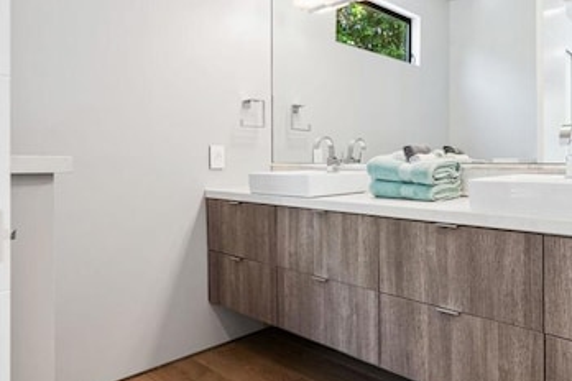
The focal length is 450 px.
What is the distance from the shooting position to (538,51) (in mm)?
1708

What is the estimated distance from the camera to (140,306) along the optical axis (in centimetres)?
227

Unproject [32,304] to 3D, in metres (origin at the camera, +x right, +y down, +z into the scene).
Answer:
(-0.56, 0.26, 1.15)

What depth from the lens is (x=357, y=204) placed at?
1.69m

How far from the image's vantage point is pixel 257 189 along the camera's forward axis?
2.23m

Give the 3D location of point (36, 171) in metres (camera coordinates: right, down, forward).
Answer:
(-0.56, -0.05, 1.14)

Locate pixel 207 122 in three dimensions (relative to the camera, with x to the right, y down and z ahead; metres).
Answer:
(-0.39, -0.36, 2.44)

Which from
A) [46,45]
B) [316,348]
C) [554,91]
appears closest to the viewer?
[554,91]

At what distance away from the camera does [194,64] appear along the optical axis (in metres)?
2.37

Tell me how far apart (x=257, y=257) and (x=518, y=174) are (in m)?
1.23

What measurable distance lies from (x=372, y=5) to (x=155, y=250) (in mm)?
1682

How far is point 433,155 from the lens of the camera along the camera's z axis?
76.4 inches

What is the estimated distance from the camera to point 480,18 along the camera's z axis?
1.89m

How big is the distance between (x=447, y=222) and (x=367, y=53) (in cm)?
133

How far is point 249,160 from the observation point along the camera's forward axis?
8.66 ft

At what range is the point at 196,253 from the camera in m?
2.48

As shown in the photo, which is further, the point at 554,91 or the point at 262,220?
the point at 262,220

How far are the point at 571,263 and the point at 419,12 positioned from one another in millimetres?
1491

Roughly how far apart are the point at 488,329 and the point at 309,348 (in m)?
1.30

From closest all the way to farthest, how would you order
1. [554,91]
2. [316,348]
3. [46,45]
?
[554,91] → [46,45] → [316,348]

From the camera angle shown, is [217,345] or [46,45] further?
[217,345]

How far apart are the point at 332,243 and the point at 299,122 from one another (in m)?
1.08

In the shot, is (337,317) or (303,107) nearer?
(337,317)
